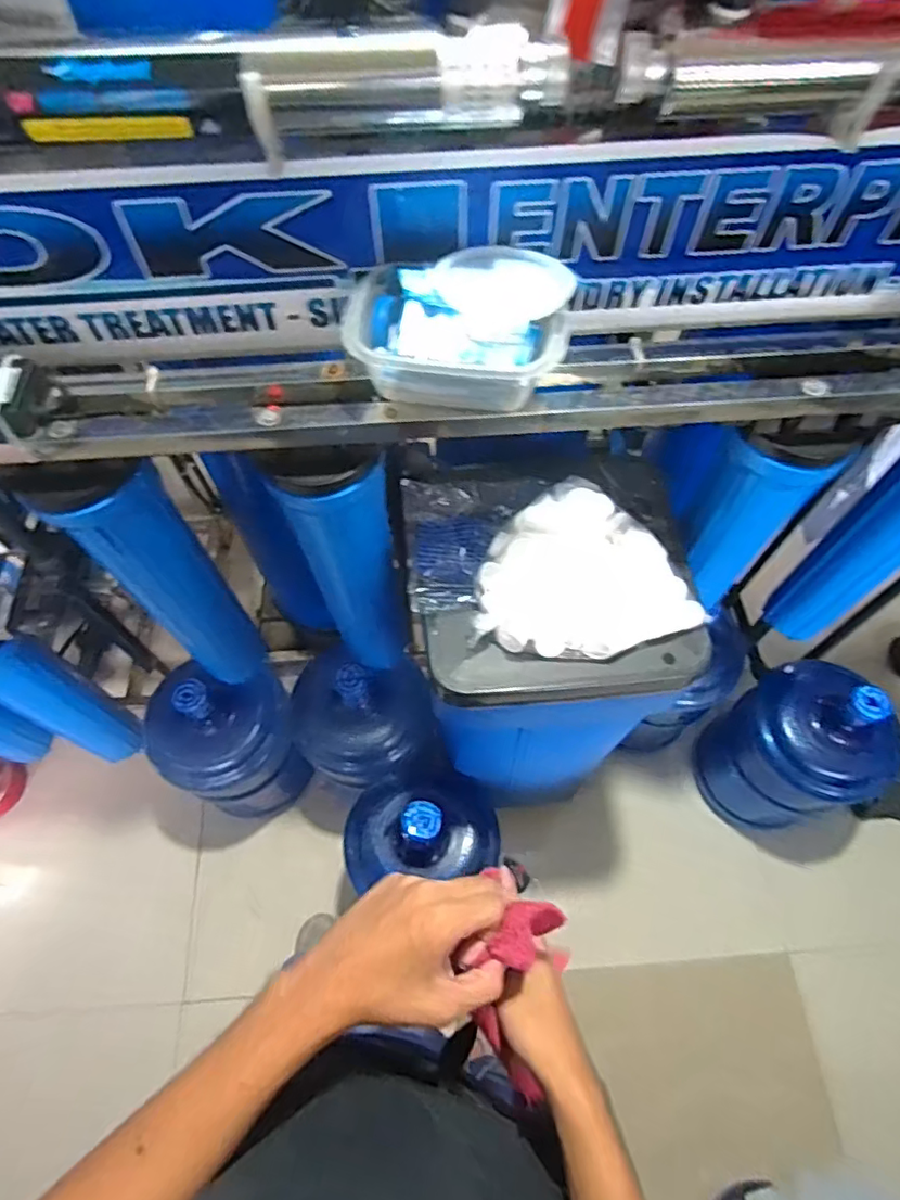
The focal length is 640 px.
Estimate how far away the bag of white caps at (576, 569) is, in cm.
73.4
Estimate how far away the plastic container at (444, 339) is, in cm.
55.3
